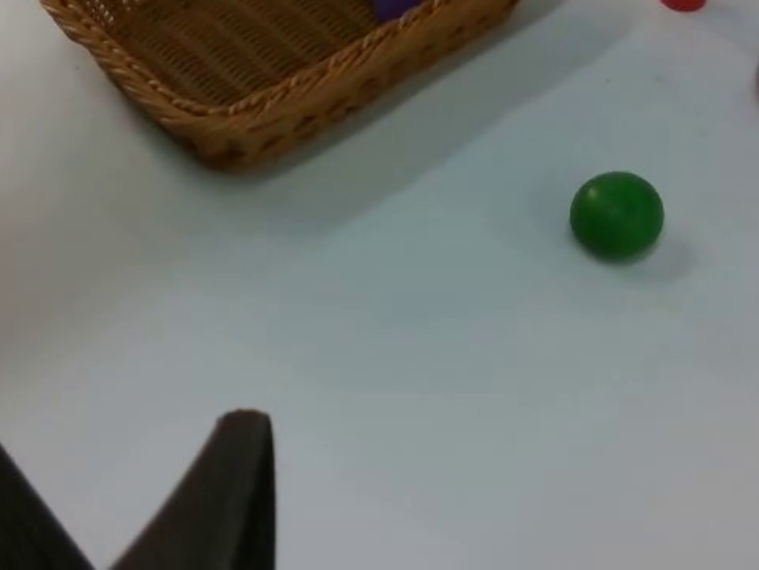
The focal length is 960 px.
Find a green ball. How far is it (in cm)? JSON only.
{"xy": [616, 219], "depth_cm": 46.8}
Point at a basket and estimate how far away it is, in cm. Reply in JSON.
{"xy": [219, 7], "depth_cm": 63.6}
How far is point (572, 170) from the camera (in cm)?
53.6
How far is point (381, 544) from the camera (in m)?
0.399
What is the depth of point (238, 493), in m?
0.093
